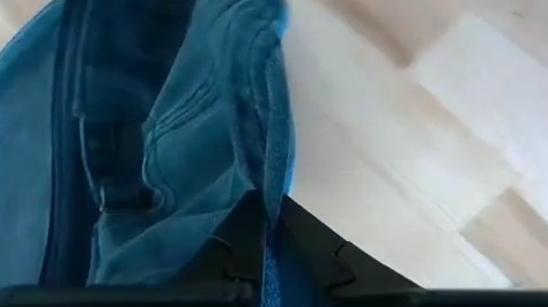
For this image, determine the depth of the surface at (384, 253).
18.4 centimeters
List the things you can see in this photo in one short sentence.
There is a blue fabric item with stitched seams, a pale wood-look surface and a dark gripper.
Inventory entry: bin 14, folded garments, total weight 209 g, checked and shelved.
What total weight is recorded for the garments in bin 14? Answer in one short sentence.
The recorded total weight is 209 g.
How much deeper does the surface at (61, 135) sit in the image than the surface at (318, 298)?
12.7 centimeters
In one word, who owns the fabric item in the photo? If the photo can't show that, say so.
Unknown
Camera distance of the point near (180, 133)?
16.0 centimeters
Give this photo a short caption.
Gripper holding blue cloth over pale wood
